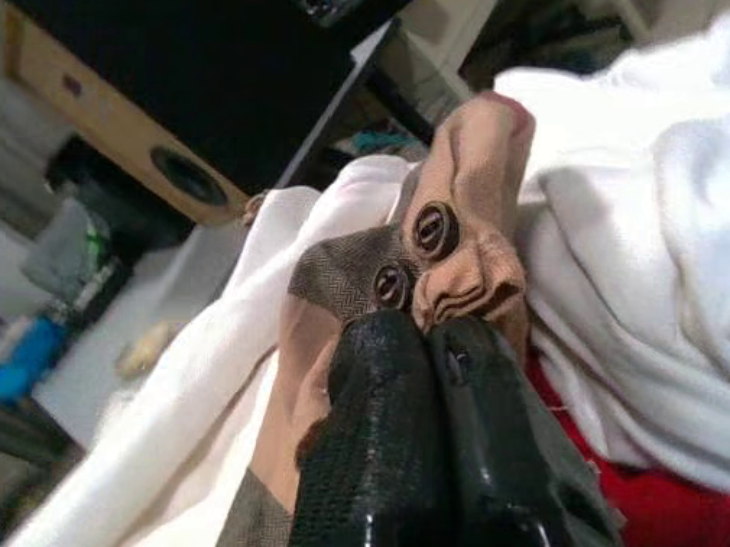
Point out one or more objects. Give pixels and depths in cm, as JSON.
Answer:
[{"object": "brown buttoned garment", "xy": [470, 227], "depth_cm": 10.6}]

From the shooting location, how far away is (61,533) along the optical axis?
0.14 meters

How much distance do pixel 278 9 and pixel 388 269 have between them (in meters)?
0.81

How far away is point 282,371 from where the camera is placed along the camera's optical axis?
0.435 ft

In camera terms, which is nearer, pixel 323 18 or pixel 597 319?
pixel 597 319

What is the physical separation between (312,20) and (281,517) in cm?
83.8

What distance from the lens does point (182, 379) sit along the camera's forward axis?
0.17 meters

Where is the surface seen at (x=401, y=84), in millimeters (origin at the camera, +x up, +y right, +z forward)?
(303, 58, 954)

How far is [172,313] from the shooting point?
0.87 meters

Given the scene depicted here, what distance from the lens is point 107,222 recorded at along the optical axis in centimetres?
109.3

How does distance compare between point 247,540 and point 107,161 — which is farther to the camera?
point 107,161

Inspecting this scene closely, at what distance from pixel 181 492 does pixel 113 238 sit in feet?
3.67

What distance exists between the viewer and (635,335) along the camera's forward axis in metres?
0.12

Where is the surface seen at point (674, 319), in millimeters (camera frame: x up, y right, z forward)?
(-9, 63, 116)

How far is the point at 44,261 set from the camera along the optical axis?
1137mm

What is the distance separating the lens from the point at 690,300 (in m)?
0.12

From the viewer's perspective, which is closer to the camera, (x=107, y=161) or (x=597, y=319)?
(x=597, y=319)

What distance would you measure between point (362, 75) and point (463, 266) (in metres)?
0.80
